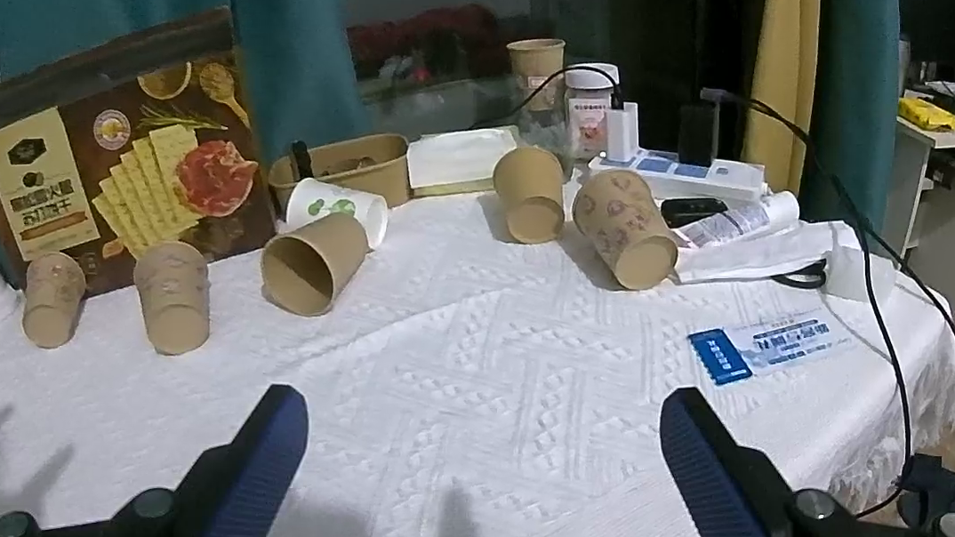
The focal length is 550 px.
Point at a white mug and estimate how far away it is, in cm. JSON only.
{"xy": [311, 200], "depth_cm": 50.7}
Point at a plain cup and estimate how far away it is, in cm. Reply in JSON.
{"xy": [172, 272], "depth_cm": 40.8}
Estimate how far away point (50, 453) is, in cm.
29.5
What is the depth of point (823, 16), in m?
0.784
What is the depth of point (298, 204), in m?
0.506
